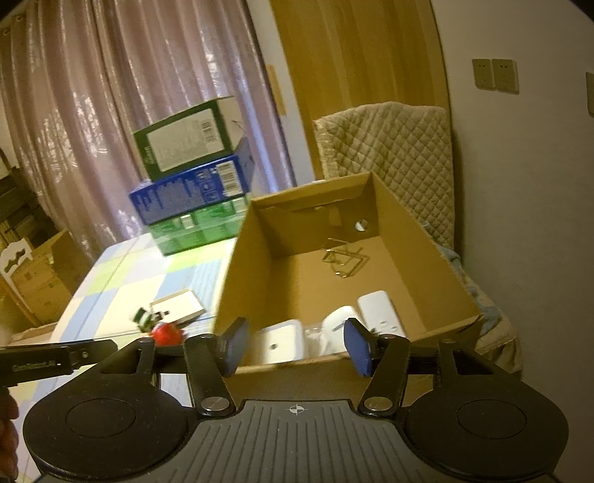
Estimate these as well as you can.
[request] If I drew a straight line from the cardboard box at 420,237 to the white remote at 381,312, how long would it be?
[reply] 0.109 m
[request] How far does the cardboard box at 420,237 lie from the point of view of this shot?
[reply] 0.282 m
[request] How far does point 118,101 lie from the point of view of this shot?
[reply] 1.152 m
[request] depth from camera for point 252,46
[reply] 1.152 m
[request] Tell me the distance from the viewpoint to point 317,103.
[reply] 0.684 m
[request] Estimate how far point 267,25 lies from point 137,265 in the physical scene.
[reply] 0.869 m
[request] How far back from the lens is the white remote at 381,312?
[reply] 0.337 m
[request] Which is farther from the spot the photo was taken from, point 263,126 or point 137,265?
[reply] Point 263,126
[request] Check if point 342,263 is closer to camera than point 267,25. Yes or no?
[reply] Yes
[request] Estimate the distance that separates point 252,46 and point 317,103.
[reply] 0.888 m
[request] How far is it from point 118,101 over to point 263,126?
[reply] 0.889 m
